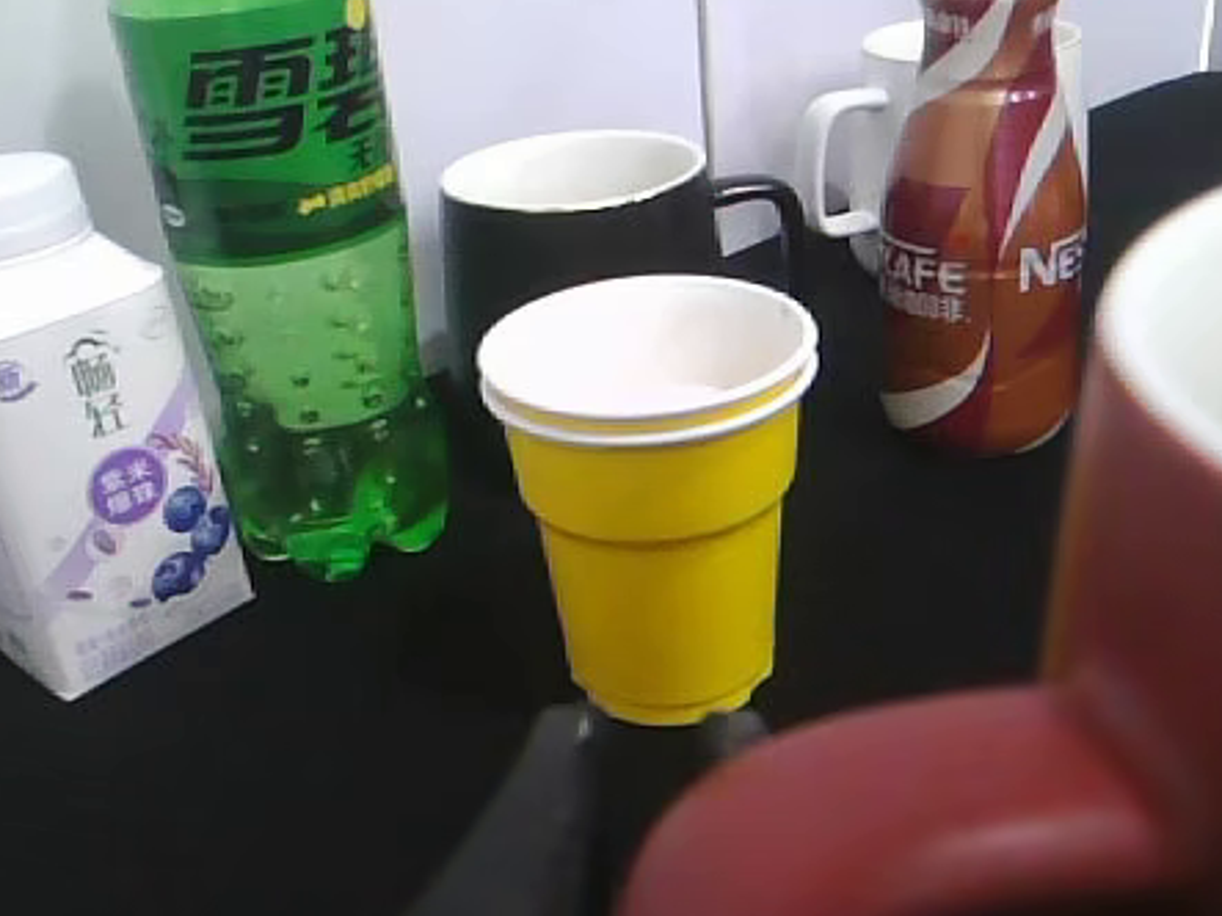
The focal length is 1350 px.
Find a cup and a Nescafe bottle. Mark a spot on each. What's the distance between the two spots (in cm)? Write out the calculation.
Cup: pixel (657, 572), depth ≈ 28.0 cm
Nescafe bottle: pixel (983, 208), depth ≈ 36.3 cm
Gap across the image ≈ 12.6 cm
Depth gap = 36.3 − 28.0 = 8.3 cm
Distance = √(gap across the image² + depth gap²) = √(12.6² + 8.3²) = 15.1 cm
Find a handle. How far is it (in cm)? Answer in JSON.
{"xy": [828, 106], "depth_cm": 49.4}
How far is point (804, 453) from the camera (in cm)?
40.3
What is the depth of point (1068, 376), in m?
0.394
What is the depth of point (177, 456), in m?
0.326
